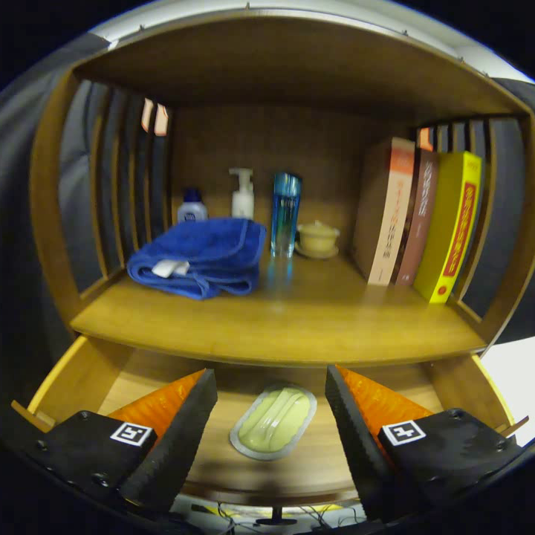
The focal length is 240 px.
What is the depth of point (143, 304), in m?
0.29
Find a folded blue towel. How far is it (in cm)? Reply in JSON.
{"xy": [200, 257], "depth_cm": 32.0}
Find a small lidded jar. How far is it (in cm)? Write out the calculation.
Pixel: (318, 237)
Opposite edges: (296, 238), (336, 241)
Apparent span = √((336 − 296)² + (241 − 238)²) = 40 px
Real span ≈ 8.0 cm
Distance = focal length × real span ÷ apparent span = 240 × 8.0 ÷ 40 = 48.0 cm
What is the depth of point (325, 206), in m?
0.51
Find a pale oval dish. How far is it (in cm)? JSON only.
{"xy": [274, 422], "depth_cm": 23.8}
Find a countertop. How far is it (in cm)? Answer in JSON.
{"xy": [279, 319], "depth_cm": 28.8}
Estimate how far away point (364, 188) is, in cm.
45.3
